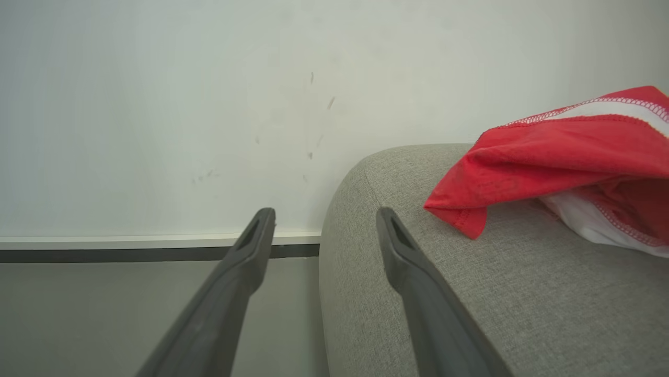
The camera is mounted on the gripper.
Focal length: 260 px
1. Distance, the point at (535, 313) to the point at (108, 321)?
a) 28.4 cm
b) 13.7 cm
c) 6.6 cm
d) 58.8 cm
d
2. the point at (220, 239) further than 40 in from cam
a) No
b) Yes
a
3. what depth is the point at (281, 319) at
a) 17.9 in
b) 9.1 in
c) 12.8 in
a
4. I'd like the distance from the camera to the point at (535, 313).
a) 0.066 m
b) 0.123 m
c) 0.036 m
b
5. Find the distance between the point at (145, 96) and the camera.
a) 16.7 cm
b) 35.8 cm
b
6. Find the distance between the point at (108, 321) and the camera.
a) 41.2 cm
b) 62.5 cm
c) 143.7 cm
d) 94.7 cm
a
